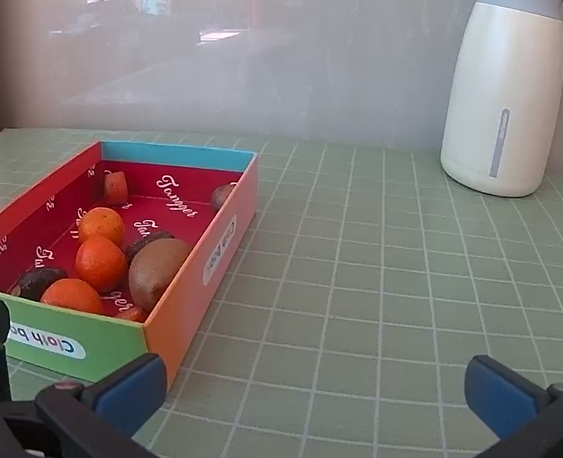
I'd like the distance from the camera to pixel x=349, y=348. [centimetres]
around 28.3 centimeters
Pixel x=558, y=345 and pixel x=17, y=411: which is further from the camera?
pixel x=558, y=345
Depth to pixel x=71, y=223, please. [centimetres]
around 40.0 centimeters
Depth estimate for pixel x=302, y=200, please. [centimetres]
around 46.0 centimeters
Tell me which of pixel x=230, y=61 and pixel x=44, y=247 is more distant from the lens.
pixel x=230, y=61
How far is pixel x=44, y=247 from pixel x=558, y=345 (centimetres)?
around 41.4 centimeters
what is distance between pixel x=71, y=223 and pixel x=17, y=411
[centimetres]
around 35.5 centimeters
